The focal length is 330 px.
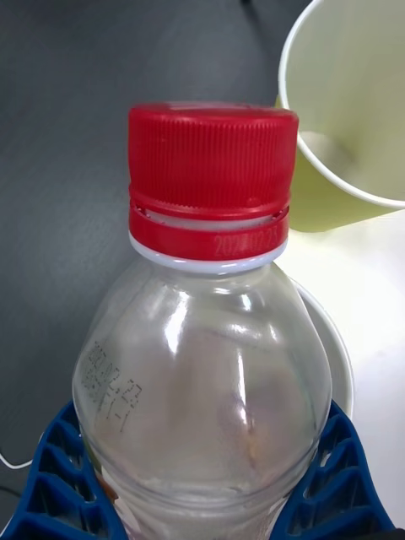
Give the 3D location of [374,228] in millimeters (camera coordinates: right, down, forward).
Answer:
(264, -67, 503)

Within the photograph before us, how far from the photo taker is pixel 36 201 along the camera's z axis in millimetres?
1117

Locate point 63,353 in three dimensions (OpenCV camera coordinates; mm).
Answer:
(-439, 259, 1055)

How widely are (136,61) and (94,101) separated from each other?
205 millimetres

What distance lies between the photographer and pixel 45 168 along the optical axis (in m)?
1.128

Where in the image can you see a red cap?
(210, 180)

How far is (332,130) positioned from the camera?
48.8 cm

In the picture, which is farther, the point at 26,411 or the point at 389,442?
the point at 26,411

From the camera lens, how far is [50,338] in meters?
1.062

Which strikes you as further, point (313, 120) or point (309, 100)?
point (313, 120)

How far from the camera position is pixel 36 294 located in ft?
3.536

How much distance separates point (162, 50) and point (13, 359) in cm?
117.0

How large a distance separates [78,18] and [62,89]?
0.903 feet

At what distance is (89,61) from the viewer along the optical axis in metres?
1.168

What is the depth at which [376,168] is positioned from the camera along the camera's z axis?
451mm

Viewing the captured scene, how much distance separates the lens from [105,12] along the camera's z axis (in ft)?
3.880

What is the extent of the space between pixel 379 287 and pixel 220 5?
1.199 metres
